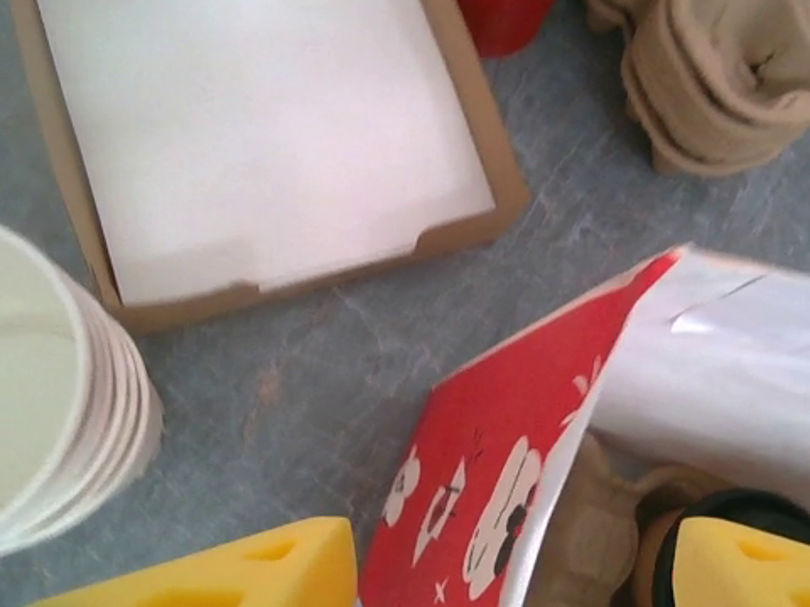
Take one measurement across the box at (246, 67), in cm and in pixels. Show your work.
Real size ≈ 21.4 cm
Edge pixels: (41, 123), (457, 10)
Size in pixels = √((457 − 41)² + (123 − 10)²) = 431 px
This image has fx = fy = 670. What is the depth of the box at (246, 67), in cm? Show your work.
Depth = focal length × real size / size in pixels = 670 × 21.4 / 431 = 33.3 cm
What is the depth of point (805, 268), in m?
0.463
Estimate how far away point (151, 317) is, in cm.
30.4
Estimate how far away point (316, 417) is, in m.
0.345
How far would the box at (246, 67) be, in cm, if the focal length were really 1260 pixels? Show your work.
Depth = focal length × real size / size in pixels = 1260 × 21.4 / 431 = 62.6 cm
